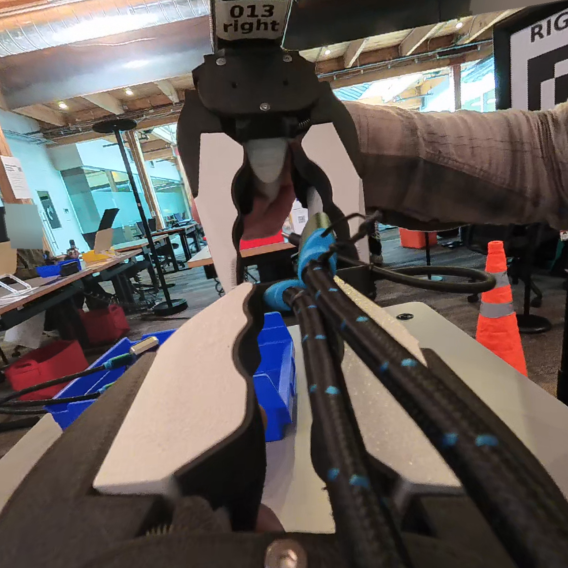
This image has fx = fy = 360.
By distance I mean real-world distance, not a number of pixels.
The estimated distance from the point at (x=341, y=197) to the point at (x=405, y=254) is 4.44 m.
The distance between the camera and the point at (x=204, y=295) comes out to 4.49 m.
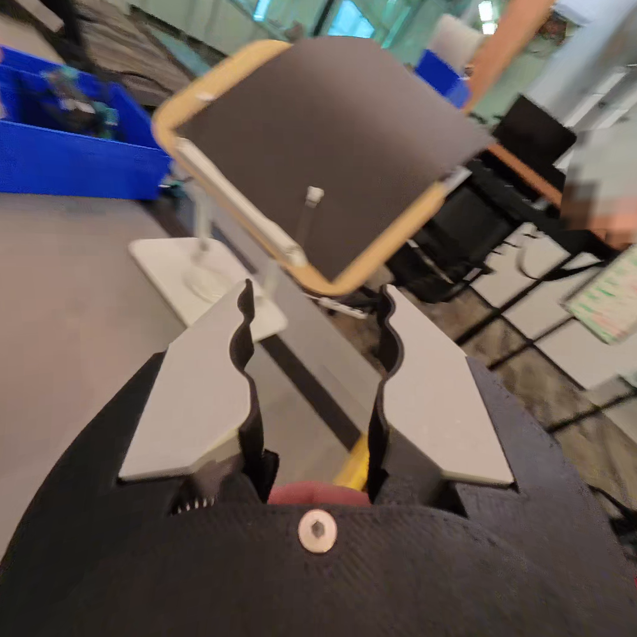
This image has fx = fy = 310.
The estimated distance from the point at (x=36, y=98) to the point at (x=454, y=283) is 1.99 m.
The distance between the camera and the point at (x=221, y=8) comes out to 4.27 m.
